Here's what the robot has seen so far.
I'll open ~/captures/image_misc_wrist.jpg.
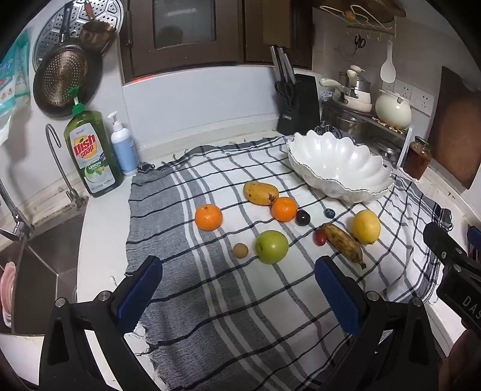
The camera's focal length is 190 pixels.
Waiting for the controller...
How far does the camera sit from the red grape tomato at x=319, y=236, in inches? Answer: 11.0
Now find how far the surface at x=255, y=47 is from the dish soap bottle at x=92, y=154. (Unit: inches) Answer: 24.8
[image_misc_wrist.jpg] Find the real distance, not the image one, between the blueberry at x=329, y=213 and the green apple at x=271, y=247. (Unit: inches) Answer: 6.1
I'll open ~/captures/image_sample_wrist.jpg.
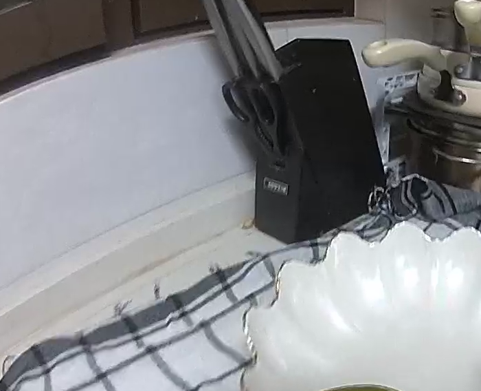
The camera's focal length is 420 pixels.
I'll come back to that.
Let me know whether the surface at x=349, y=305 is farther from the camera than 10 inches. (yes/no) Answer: Yes
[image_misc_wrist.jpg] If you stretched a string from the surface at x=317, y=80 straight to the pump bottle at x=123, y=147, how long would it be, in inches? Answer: 30.5
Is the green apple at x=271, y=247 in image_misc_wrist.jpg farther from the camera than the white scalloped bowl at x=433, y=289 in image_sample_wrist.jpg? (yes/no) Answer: No
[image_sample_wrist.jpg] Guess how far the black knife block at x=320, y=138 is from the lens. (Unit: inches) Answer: 17.9
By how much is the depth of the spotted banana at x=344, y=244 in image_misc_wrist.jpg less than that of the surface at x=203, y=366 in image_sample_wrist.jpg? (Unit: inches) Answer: 3.6
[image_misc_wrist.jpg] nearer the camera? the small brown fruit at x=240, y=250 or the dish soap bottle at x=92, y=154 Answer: small brown fruit
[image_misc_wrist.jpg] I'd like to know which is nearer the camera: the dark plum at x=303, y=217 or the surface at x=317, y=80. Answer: dark plum at x=303, y=217
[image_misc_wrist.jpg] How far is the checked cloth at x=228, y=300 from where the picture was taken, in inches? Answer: 8.8
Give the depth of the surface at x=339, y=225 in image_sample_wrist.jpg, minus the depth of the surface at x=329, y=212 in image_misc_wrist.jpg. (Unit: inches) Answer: 7.4
